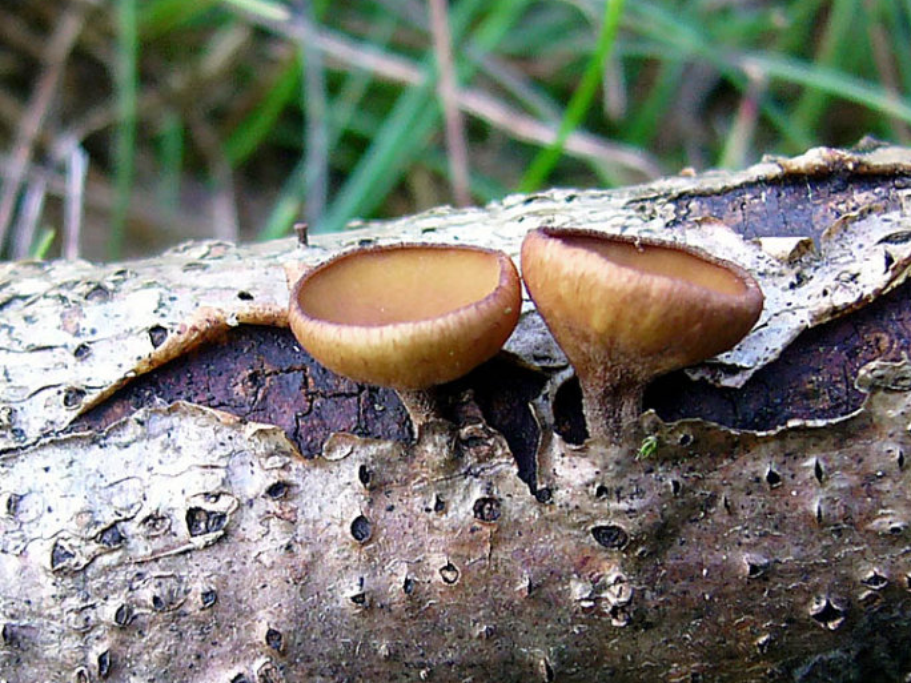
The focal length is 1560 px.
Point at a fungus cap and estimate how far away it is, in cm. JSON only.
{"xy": [634, 302], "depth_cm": 6.7}
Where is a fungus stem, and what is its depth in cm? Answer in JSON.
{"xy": [613, 410], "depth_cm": 7.4}
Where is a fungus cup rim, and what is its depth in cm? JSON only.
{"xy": [412, 336], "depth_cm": 6.7}
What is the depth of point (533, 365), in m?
0.076
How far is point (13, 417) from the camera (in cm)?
7.9
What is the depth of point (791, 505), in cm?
7.5
